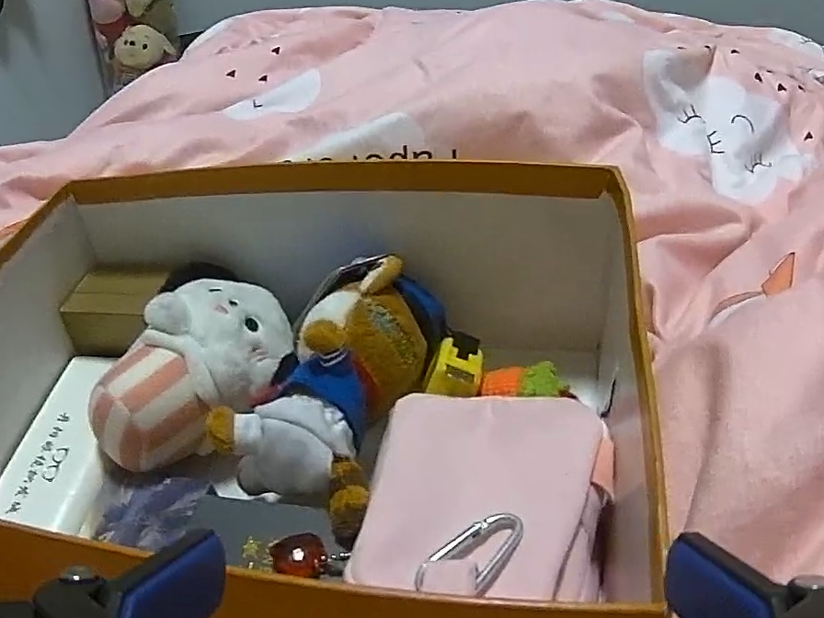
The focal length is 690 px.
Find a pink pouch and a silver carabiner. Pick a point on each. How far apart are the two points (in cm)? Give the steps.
Pink pouch: at (529, 466), depth ≈ 24.8 cm
Silver carabiner: at (477, 532), depth ≈ 22.7 cm
Difference across the image ≈ 2.8 cm
Depth difference = 24.8 - 22.7 = 2.1 cm
Total distance = √(difference across the image² + depth difference²) = √(2.8² + 2.1²) = 3.5 cm
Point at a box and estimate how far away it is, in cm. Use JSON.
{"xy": [529, 258], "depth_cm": 33.2}
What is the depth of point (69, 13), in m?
1.608
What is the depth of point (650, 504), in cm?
17.5
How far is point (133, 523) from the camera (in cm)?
27.4
